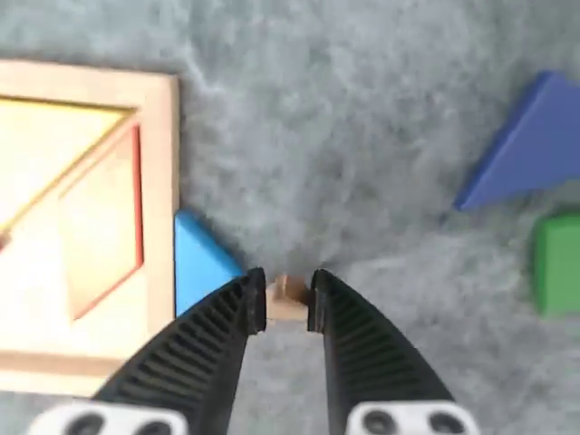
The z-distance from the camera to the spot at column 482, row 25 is 13cm.
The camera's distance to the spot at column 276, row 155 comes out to 14cm.
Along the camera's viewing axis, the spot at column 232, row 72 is 13cm out.
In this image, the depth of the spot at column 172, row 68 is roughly 13cm.
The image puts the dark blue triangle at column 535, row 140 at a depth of 13cm.
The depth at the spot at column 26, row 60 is 13cm.
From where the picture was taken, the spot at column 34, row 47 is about 13cm away.
